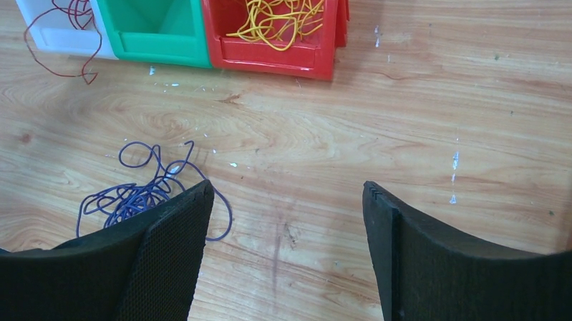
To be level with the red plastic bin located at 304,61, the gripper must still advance 14.9cm.
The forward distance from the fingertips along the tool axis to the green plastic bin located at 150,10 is 26.9cm.
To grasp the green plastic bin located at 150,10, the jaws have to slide left.
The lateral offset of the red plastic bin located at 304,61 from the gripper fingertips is 0.9cm to the right.
